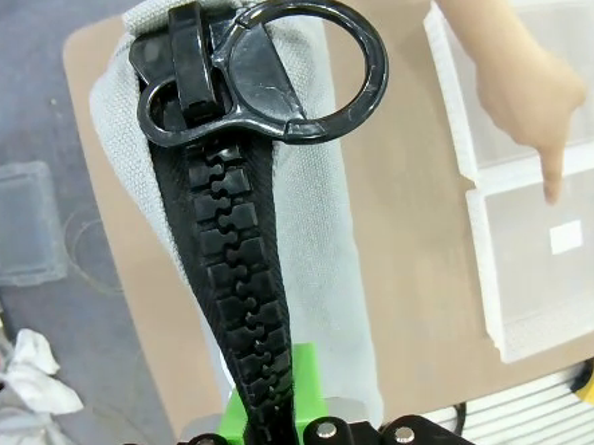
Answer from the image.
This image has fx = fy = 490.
<question>Judge whether the spot at pixel (573, 204) lies more than 260 millimetres away from the camera.</question>
<answer>yes</answer>
<question>Judge whether the spot at pixel (38, 404) lies more than 1900 millimetres away from the camera.</question>
<answer>no</answer>
<question>Judge whether the black zip near (231, 275) lies more than 200 millimetres away from the camera.</question>
<answer>no</answer>
<question>Judge whether the spot at pixel (46, 381) lies more than 3000 millimetres away from the camera.</question>
<answer>no</answer>
